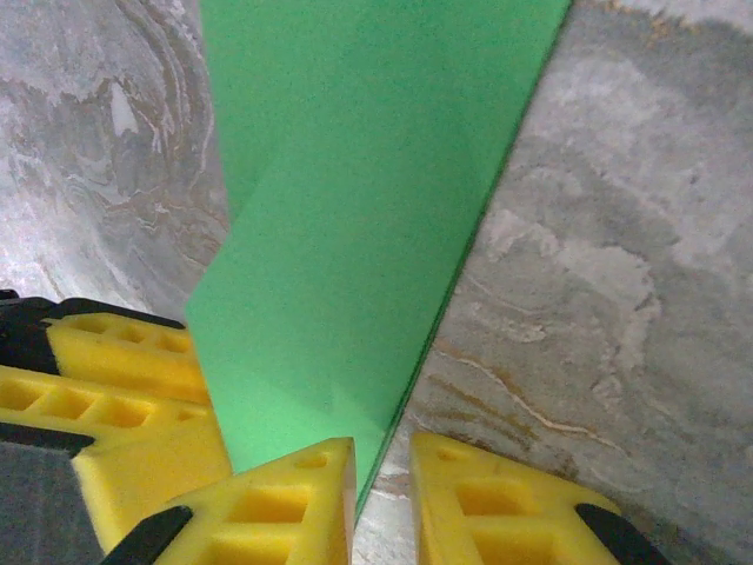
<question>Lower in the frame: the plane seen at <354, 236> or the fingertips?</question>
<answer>the fingertips</answer>
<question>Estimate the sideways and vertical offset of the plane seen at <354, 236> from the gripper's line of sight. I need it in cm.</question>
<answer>left: 0.6; up: 4.1</answer>
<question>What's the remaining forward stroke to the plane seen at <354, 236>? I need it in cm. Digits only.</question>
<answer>1.8</answer>
